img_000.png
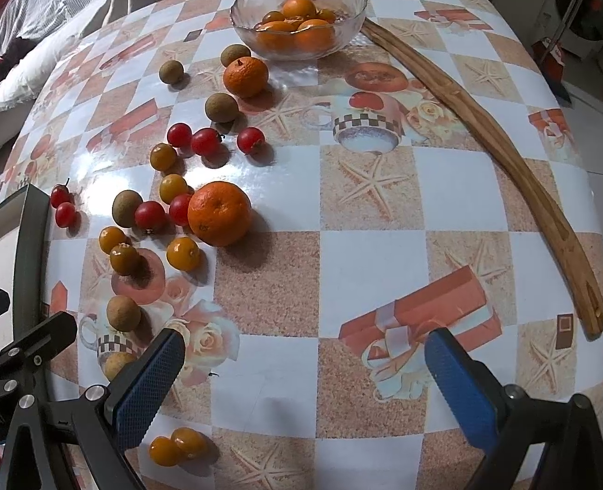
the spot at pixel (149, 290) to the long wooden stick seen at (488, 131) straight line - 0.27 m
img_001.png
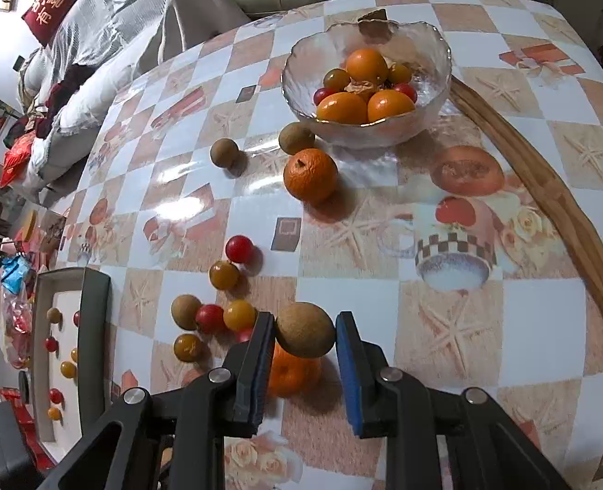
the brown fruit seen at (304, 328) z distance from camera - 0.11 m
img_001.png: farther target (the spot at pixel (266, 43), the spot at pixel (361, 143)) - The spot at pixel (266, 43)
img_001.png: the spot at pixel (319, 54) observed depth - 0.20 m
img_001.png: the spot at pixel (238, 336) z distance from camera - 0.18 m
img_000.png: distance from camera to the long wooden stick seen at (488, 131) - 0.17 m
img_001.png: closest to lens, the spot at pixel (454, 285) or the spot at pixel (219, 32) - The spot at pixel (454, 285)
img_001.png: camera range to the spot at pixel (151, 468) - 0.05 m
